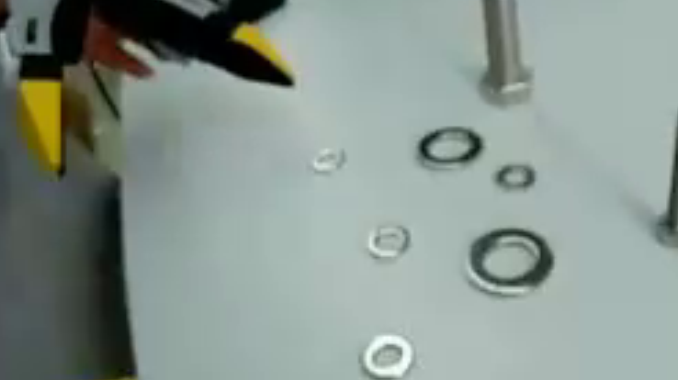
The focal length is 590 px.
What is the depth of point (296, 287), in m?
0.24
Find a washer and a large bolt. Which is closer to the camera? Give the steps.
Washer: pixel (508, 238), depth ≈ 24.5 cm
Large bolt: pixel (508, 78), depth ≈ 33.1 cm
Depths: 24.5 < 33.1
Closer to the camera: washer
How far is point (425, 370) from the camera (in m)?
0.20
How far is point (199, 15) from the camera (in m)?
0.34
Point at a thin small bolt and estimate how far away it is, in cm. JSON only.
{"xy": [673, 229], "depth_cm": 22.6}
